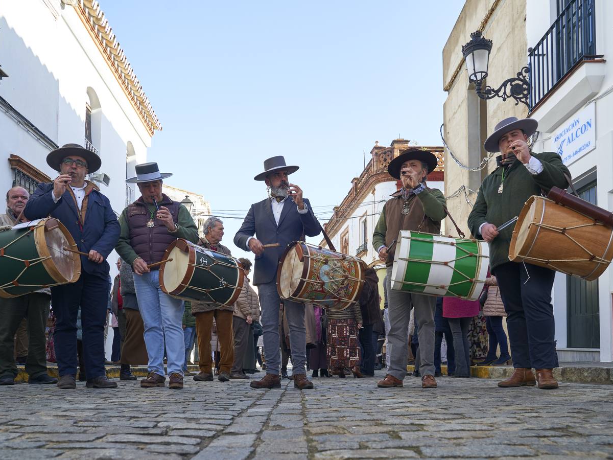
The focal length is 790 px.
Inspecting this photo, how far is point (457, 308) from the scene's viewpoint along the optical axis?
9733 mm

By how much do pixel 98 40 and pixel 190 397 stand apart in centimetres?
1574

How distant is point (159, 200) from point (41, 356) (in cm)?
218

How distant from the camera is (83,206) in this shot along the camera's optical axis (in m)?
6.99

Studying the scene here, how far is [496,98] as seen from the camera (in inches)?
618

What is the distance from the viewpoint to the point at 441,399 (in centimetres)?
517

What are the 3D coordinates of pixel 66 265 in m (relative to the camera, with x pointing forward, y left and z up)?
(6.46, 1.97, -0.29)

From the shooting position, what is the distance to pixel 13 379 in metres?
7.65

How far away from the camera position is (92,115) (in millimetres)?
20583

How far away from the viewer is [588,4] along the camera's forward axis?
417 inches

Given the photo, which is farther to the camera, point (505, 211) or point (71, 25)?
point (71, 25)

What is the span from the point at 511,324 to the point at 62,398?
3505mm

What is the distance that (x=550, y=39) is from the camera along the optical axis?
39.5ft

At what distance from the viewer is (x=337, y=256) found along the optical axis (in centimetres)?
701

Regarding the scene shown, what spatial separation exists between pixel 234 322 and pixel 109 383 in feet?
12.4

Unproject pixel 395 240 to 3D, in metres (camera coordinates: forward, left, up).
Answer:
(7.03, -0.79, -0.09)

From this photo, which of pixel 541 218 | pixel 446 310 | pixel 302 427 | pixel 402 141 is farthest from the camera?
pixel 402 141

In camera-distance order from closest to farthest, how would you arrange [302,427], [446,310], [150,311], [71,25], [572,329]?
[302,427], [150,311], [446,310], [572,329], [71,25]

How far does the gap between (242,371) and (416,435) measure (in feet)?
24.9

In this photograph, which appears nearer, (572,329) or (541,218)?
(541,218)

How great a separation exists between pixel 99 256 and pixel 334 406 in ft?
9.30

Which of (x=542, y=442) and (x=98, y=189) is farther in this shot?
(x=98, y=189)

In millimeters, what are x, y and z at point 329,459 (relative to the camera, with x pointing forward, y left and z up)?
(2777, -80, -804)
